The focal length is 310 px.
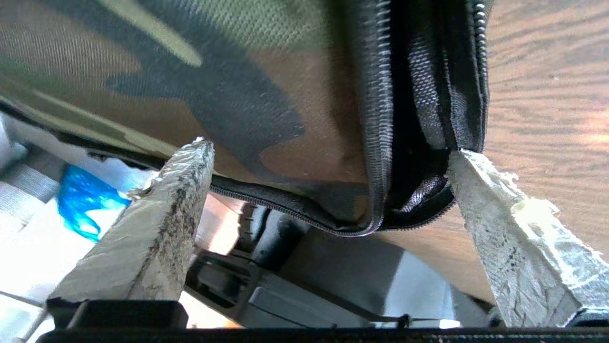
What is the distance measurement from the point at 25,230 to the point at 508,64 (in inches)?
70.57

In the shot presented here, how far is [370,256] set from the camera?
1.627 ft

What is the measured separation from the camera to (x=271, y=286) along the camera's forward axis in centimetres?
44.2

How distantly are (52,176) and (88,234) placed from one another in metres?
0.304

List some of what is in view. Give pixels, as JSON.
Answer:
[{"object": "bag", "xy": [285, 95]}, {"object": "black zipper track", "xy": [380, 143]}]

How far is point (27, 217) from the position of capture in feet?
4.272

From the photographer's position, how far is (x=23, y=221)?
1.294 metres

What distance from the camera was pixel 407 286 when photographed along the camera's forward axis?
1.581ft

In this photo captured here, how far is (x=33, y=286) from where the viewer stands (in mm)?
1440

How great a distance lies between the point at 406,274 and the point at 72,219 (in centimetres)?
154.0

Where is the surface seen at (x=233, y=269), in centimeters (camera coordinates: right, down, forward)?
(-11.8, 16.0, 51.1)

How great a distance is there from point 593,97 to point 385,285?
0.344 m

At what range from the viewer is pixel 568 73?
0.212 metres

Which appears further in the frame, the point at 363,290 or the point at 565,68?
the point at 363,290

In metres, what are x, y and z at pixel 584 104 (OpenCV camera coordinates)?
(0.209, -0.052, 0.224)

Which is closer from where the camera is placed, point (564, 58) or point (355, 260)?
point (564, 58)

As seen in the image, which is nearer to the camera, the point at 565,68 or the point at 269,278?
the point at 565,68

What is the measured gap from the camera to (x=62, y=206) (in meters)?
1.384
